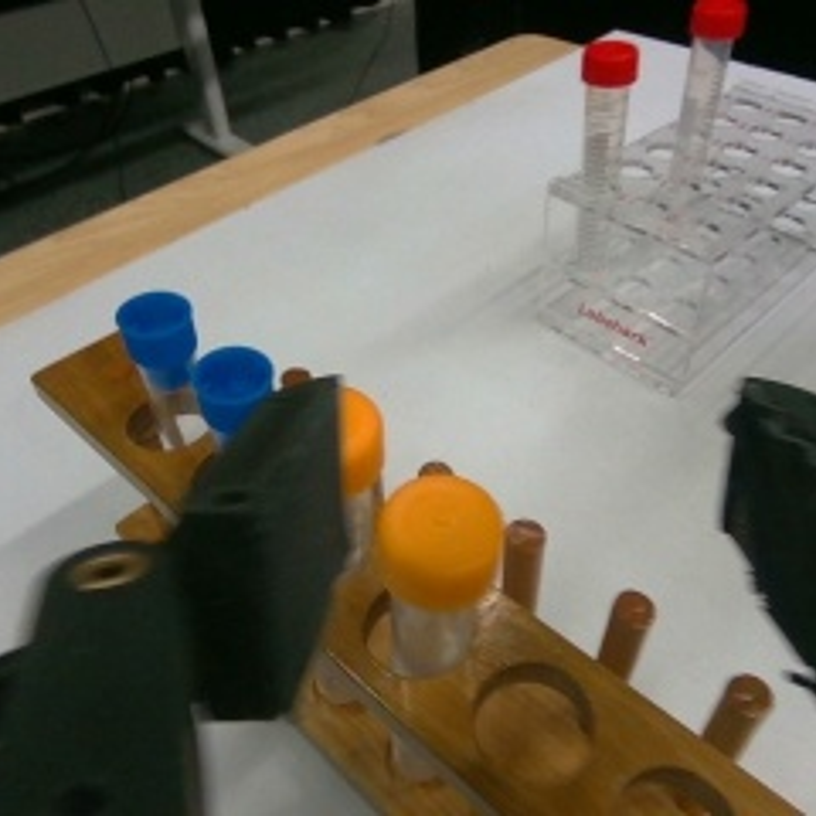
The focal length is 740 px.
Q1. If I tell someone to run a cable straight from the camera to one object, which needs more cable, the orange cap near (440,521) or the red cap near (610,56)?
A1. the red cap

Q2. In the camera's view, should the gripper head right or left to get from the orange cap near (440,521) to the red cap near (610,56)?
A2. right

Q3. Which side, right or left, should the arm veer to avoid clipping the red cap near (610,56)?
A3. left

